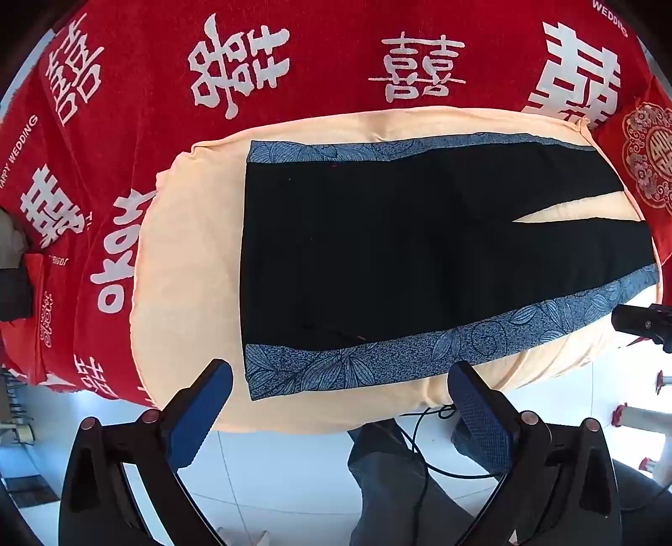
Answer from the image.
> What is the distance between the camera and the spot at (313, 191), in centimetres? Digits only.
37.1
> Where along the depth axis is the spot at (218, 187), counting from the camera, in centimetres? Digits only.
43.5
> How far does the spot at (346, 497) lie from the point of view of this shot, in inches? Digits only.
29.6
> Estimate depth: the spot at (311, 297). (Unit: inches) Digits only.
12.9
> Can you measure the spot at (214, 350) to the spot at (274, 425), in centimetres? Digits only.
14.3
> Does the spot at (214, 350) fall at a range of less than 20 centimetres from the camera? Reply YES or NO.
NO
